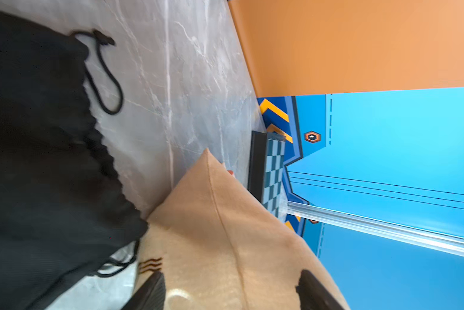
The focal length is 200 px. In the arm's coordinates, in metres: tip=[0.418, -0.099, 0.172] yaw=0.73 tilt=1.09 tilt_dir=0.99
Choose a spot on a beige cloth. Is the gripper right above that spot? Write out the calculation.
Beige cloth: at (234, 261)
Going straight down, the gripper lands at: (108, 228)
Offset right in the picture ≈ 0.048 m
Offset up in the picture ≈ -0.031 m
Picture right, in the arm's axes = (cos(yaw), sin(yaw)) = (cos(0.73), sin(0.73)) = (0.745, 0.667)
Picture up, in the arm's axes = (-sin(yaw), cos(yaw)) = (-0.667, 0.745)
Move = offset right * picture right + offset up * picture up = 0.048 * (0.745, 0.667) + (-0.031) * (-0.667, 0.745) = (0.056, 0.009) m
New position = tip + move = (0.418, -0.099) + (0.056, 0.009) = (0.474, -0.090) m
Distance to move = sqrt(0.056^2 + 0.009^2) = 0.057 m
Lined up (within 0.02 m)? 0.057 >= 0.02, so no
